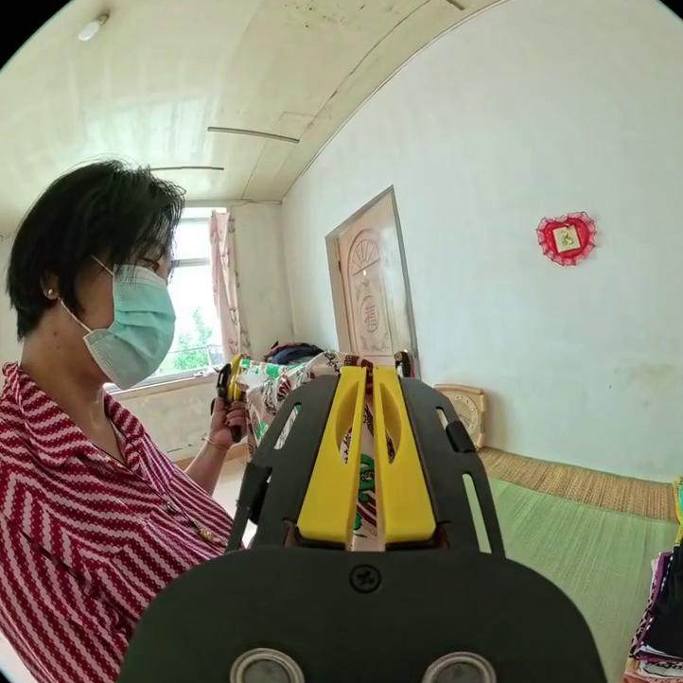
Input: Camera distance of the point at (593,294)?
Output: 85.2 cm
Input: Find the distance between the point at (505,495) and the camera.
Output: 95.0 cm
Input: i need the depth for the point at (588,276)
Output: 86.1 cm
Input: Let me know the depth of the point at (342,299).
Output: 267.6 cm
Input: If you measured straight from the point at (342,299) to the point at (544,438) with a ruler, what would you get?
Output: 210.8 cm
